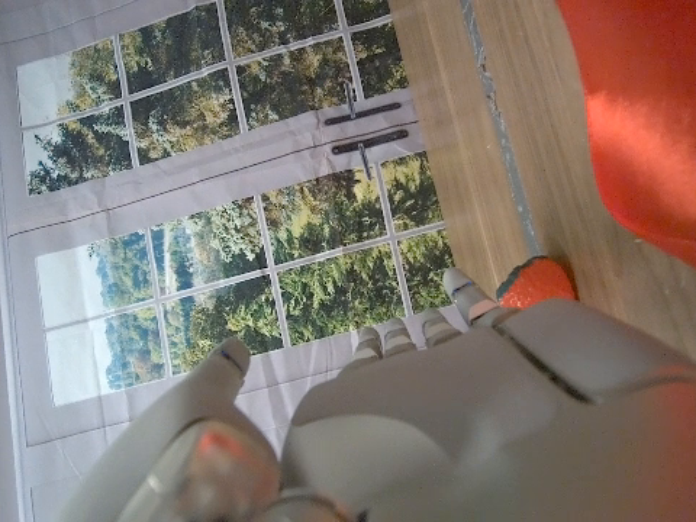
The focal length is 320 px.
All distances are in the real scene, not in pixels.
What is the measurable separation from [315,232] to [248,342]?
192mm

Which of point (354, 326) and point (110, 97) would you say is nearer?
point (354, 326)

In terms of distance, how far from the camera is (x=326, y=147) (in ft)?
1.729

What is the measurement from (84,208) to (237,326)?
332 mm

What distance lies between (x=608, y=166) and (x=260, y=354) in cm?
48.8

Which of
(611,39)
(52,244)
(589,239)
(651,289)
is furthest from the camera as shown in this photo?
(52,244)

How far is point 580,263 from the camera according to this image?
0.184 metres

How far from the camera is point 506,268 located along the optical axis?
295 millimetres

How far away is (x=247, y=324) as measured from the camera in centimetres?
51.4

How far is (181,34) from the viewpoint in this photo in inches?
22.66

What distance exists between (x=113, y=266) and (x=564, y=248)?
2.067ft

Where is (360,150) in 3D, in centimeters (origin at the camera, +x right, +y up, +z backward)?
(2.0, 16.4, -52.4)

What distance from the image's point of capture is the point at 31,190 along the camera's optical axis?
0.573 m

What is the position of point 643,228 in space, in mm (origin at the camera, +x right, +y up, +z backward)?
(94, 9, -102)

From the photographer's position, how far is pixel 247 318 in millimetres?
515

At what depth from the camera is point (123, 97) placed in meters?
0.577

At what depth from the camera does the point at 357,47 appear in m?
0.545

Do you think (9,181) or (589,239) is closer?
(589,239)

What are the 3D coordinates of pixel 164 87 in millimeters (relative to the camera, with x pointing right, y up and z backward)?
(-317, 275, -569)

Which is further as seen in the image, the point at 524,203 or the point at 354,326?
the point at 354,326

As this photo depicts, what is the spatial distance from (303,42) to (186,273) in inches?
15.92

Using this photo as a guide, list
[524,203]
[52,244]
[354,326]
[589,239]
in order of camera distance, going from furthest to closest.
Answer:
1. [52,244]
2. [354,326]
3. [524,203]
4. [589,239]
